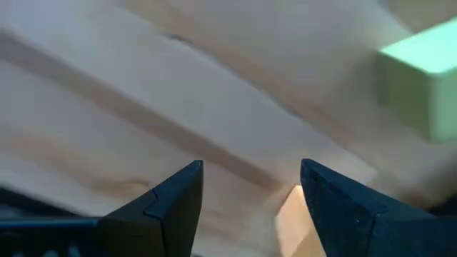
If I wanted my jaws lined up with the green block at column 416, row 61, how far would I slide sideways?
Right 0.051 meters
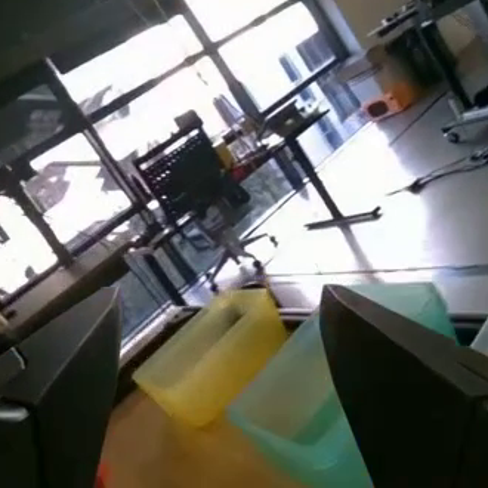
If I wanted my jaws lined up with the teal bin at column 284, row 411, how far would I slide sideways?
Right 0.087 meters
